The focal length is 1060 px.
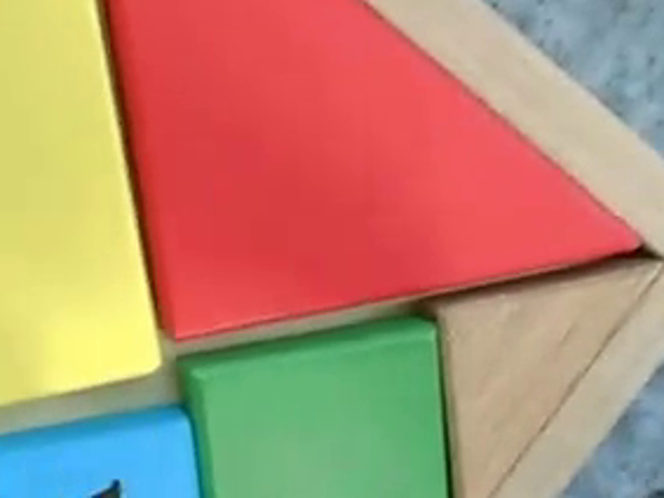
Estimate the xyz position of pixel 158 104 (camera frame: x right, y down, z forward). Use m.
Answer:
(-0.022, -0.018, 0.133)

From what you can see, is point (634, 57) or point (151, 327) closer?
point (151, 327)

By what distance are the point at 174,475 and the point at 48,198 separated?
0.042 m

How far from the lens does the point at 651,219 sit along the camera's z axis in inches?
6.28

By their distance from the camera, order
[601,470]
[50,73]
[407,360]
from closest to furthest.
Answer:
[50,73]
[407,360]
[601,470]

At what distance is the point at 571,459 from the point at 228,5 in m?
0.083

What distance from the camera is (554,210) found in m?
0.153

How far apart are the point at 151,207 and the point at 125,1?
2.5 centimetres

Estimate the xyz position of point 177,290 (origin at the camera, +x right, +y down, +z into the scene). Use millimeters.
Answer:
(-20, 5, 137)

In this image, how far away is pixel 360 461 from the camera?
0.492ft

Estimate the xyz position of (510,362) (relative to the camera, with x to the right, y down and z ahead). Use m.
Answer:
(0.025, 0.016, 0.156)

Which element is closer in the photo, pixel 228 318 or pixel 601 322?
pixel 228 318

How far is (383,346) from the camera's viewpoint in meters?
0.148

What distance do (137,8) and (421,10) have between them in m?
0.037

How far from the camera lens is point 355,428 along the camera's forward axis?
0.488ft

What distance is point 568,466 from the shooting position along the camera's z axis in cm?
16.2

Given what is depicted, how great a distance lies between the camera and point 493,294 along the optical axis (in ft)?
0.501

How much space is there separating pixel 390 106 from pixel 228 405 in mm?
44

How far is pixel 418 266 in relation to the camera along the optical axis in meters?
0.148

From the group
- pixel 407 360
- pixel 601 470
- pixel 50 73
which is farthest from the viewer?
pixel 601 470

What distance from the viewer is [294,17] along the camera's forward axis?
5.40 inches

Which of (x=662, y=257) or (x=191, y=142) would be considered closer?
(x=191, y=142)
